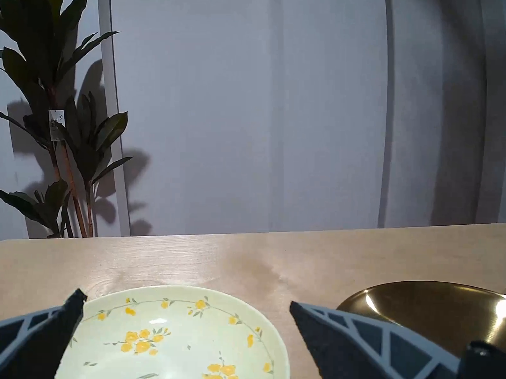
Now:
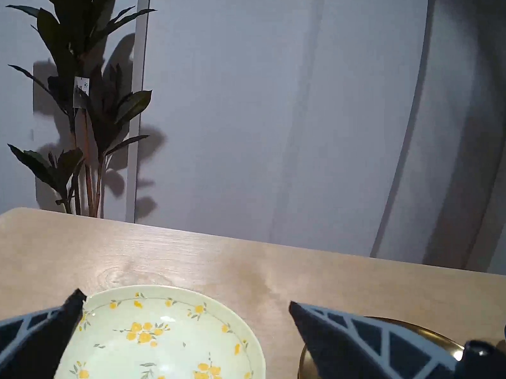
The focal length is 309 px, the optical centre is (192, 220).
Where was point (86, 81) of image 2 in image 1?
[60, 113]
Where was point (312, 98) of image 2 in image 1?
[287, 92]
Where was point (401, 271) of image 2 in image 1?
[415, 236]
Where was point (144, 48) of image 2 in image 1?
[114, 72]
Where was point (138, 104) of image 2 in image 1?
[116, 128]
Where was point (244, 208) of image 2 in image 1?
[240, 215]
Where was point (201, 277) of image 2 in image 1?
[200, 275]
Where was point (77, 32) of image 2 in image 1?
[43, 65]
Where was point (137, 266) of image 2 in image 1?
[130, 276]
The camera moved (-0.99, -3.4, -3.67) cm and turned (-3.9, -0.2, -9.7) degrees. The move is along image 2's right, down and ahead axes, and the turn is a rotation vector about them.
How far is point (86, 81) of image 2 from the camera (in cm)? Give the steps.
In image 1: (60, 113)
Lens distortion: too large to triangulate
Depth ≈ 124.7 cm
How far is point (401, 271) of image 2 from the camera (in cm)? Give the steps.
In image 1: (415, 236)
Lens distortion: too large to triangulate
Depth ≈ 48.8 cm
